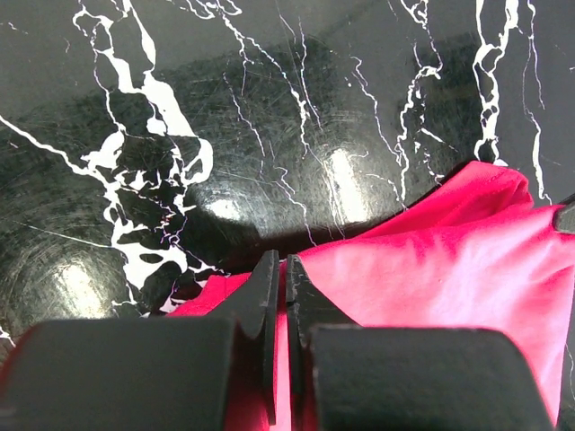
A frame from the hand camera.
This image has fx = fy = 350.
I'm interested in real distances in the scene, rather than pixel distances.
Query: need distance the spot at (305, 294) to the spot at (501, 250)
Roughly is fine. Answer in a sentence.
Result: I get 14 cm.
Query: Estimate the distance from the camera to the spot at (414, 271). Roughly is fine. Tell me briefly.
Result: About 17 cm.
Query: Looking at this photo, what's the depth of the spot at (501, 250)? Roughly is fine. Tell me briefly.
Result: Approximately 19 cm.
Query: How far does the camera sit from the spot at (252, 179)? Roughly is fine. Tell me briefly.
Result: Somewhere near 17 cm.
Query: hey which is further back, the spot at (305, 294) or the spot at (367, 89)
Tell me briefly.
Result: The spot at (367, 89).
